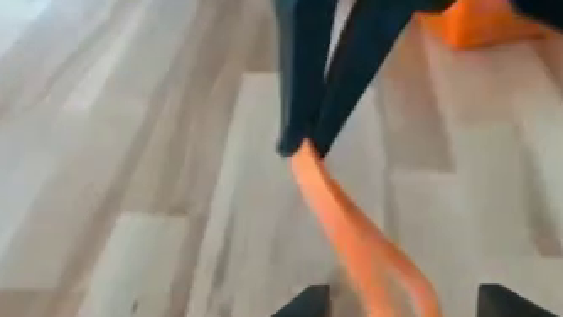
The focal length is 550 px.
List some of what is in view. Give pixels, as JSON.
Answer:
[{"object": "orange band", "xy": [366, 270]}]

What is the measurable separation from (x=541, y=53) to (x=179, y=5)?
0.294m

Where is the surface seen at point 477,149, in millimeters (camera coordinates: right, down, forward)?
(118, -6, 317)

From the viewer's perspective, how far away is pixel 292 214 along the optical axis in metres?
0.276

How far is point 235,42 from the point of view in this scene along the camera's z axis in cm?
42.3

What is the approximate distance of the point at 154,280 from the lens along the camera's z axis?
0.804 ft

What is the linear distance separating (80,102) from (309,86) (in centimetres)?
25.6

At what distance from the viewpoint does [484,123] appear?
338mm

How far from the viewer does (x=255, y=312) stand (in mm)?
229

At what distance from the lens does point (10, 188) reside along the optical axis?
0.973 feet

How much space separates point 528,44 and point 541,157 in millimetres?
154

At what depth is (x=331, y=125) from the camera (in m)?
0.143

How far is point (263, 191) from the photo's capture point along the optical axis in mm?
291

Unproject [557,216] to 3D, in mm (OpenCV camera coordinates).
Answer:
(145, 30, 269)

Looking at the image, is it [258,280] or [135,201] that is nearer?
[258,280]

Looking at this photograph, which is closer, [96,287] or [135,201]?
[96,287]

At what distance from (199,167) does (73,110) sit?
9.8cm
